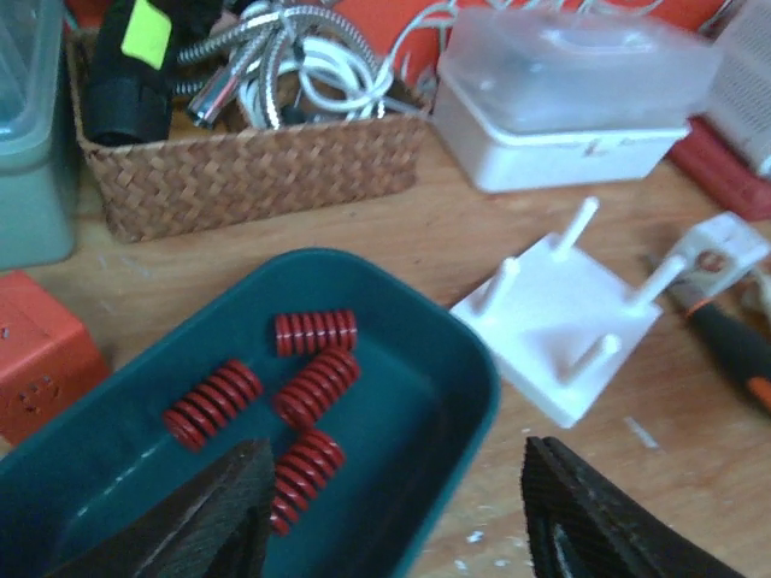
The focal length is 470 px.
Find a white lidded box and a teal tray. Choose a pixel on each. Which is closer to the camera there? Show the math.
White lidded box: at (566, 96), depth ~ 42.8 cm
Teal tray: at (452, 361), depth ~ 30.2 cm
Compare the depths: 30.2 < 42.8
Closer to the camera: teal tray
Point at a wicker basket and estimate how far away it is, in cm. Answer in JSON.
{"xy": [253, 169], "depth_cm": 35.2}
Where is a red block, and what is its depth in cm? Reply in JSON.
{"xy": [36, 355], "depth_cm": 23.2}
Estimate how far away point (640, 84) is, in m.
0.45
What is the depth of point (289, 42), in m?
0.36
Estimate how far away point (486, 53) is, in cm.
43.8
